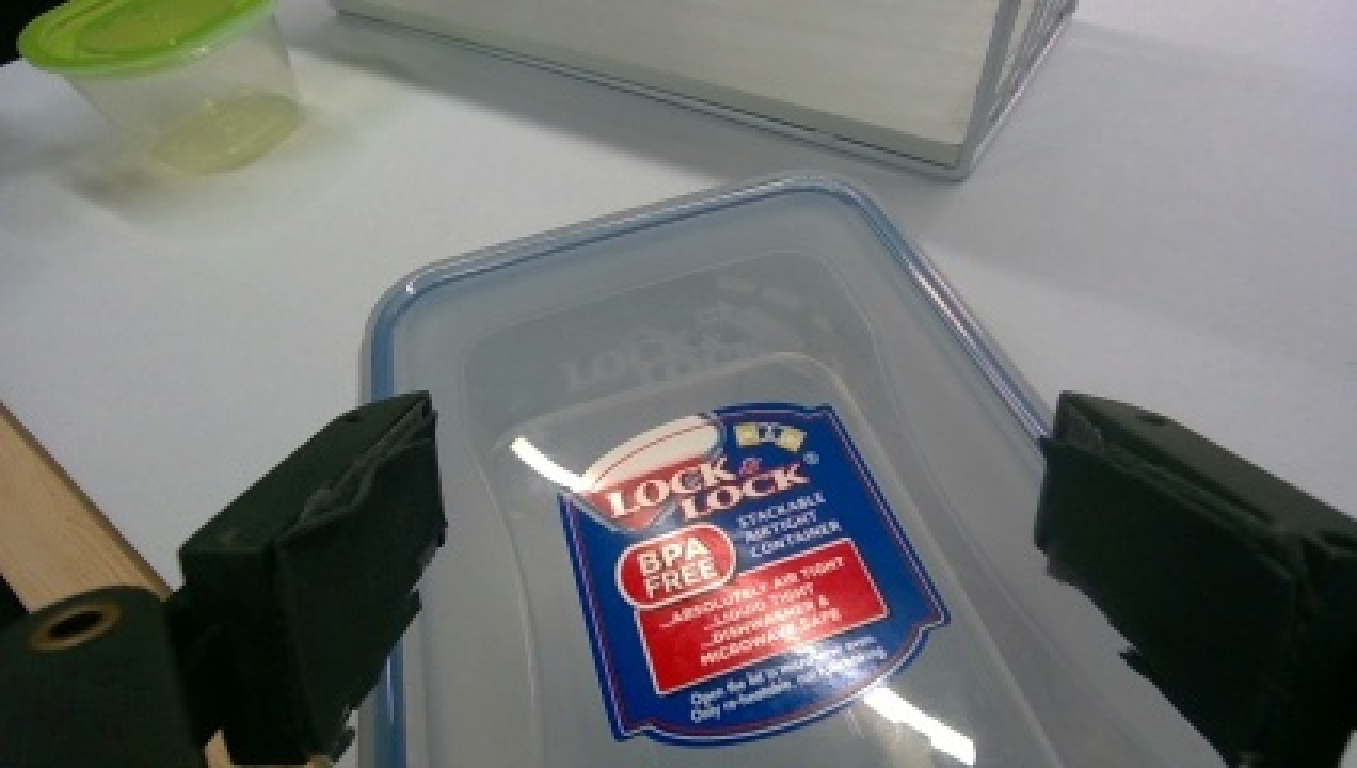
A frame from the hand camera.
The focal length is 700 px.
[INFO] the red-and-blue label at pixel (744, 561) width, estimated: 5.0 centimetres.
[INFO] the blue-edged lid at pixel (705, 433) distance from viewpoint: 12.1 centimetres.
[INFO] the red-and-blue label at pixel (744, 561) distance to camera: 10.6 centimetres.
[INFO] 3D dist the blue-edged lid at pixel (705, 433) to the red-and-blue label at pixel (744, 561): 2.4 centimetres.
